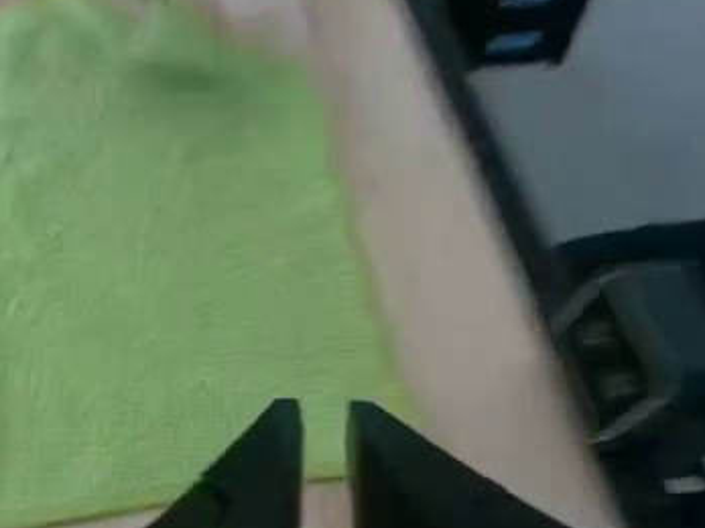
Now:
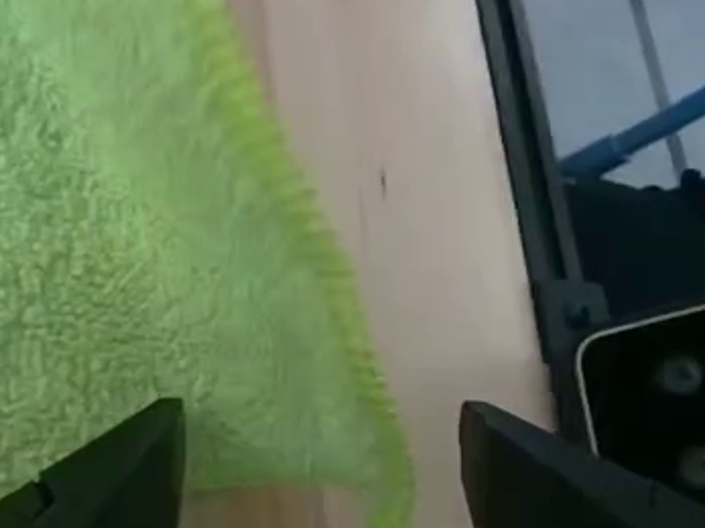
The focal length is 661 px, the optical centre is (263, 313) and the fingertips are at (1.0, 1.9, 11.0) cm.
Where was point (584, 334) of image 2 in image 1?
[559, 330]
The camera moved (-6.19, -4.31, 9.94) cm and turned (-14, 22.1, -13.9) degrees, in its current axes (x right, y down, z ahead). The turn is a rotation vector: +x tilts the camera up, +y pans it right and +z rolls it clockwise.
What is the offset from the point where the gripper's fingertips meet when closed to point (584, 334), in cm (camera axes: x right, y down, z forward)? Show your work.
Same point in image 1: (559, 330)
Lens distortion: small
With the camera's turn undone = (559, 330) rotated by (14, -22.1, 13.9) degrees = (297, 208)
Shift in x = 297 - 584 = -287 px
Pixels from centre = 297 - 263 = 34 px
Depth = (focal length * move right - pixels from centre * move ahead) / shift = (661 * (-6.19) - 34 * 9.94) / (-287) = (-4091.59 - 337.96) / (-287) = -4429.55 / (-287) = 15.4 cm
Right of the camera = (x - centre x) * depth / focal length = (584 - 263) * 15.4 / 661 = 7.5 cm
Down from the camera = (y - centre y) * depth / focal length = (334 - 313) * 15.4 / 661 = 0.5 cm
Offset = (right, down, depth) - fingertips = (7.5, 0.5, 15.4) - (1.0, 1.9, 11.0) = (6.5, -1.4, 4.4) cm
Would closing now pinch that exact spot? no
